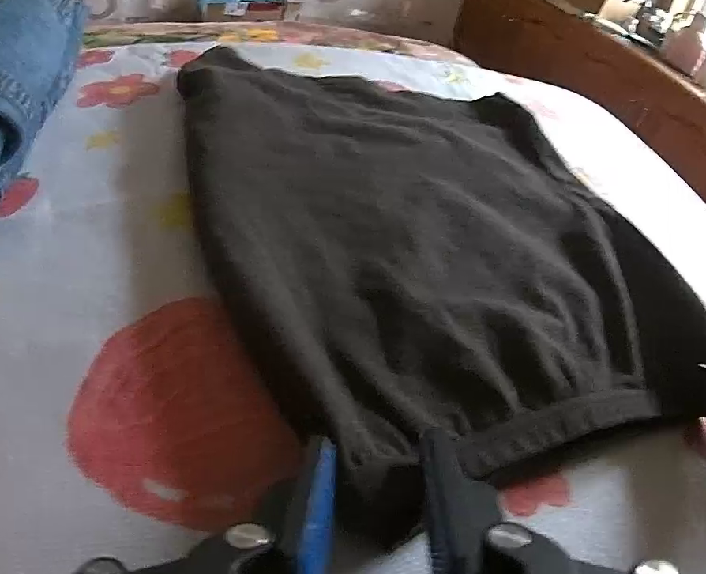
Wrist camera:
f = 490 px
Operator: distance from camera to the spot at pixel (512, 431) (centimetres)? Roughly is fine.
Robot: 14
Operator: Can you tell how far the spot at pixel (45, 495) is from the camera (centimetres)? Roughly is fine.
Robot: 10
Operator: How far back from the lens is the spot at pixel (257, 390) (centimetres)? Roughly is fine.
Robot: 14
